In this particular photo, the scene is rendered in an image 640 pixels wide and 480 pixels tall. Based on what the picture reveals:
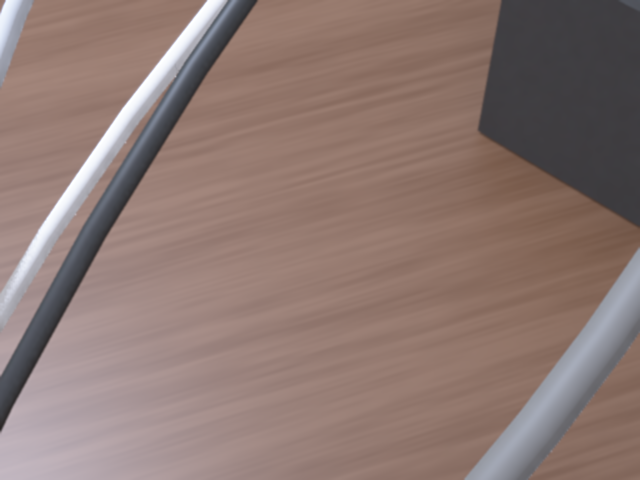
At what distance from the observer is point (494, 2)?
56.8 cm

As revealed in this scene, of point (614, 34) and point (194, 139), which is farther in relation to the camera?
point (194, 139)

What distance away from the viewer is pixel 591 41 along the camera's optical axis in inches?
17.04

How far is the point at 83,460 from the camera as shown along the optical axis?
0.44 meters

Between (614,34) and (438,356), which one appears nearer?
(614,34)

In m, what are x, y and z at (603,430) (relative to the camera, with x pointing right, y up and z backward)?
(0.112, -0.075, -0.441)

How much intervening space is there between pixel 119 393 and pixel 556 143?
0.706 ft

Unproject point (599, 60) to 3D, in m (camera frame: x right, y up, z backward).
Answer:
(0.109, 0.070, -0.437)

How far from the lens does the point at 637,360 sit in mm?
458

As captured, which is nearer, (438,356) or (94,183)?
(94,183)

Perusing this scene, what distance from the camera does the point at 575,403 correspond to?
266 mm

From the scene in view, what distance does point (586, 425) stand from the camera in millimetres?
443

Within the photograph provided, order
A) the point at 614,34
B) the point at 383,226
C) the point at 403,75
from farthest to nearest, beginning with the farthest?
the point at 403,75 > the point at 383,226 > the point at 614,34

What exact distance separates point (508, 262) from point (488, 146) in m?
0.06

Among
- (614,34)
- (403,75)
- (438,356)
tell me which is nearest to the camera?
(614,34)

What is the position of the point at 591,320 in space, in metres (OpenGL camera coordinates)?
(0.066, -0.020, -0.273)

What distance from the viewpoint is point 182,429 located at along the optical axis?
442mm

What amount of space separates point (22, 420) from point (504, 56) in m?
0.25

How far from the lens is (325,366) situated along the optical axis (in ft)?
1.50

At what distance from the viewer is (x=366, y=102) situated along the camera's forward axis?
533mm

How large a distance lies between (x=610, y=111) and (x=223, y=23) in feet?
1.00

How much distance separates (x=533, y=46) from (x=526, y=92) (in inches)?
1.09

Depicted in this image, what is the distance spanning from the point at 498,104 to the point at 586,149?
0.147 ft
